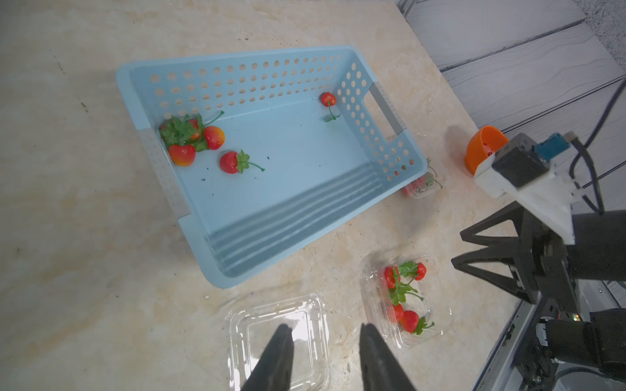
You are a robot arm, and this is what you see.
Does the empty container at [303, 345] lie on the left-hand or right-hand side of the gripper? Tell me briefly.
=> From what I can see, left.
How far off are the gripper fingertips from the light blue basket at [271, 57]? In m, please. Tell me briefly.
=> Distance is 0.273 m.
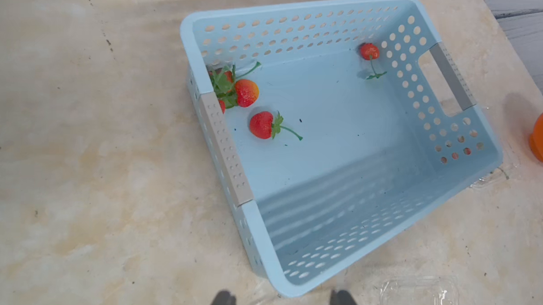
Does the basket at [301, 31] lie on the left-hand or right-hand side of the gripper? Tell me briefly.
=> From what I can see, right.
